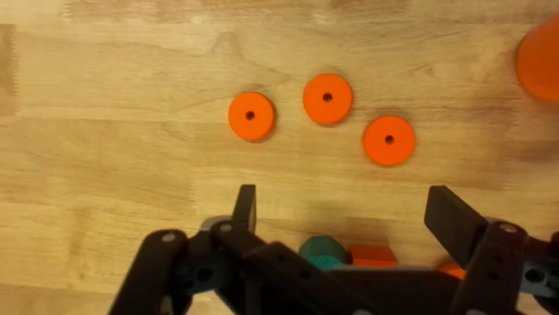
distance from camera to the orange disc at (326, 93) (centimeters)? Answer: Approximately 23.8 centimeters
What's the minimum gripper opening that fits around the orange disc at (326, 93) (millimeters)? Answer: Approximately 36 millimeters
